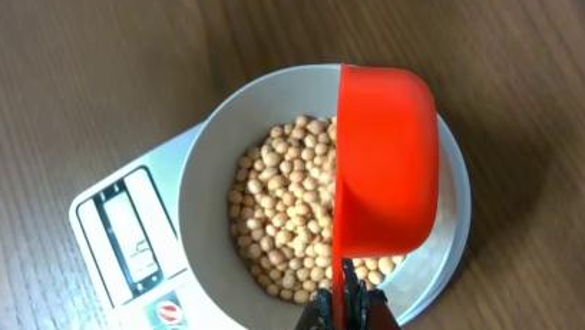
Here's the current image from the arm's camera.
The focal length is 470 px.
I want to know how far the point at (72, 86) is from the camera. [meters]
0.328 m.
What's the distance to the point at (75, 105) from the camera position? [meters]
0.324 m.
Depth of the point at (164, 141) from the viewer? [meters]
0.307 m.
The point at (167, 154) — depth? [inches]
11.0 in.
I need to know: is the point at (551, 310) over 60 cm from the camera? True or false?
False.
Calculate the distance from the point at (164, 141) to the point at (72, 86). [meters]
0.079 m.
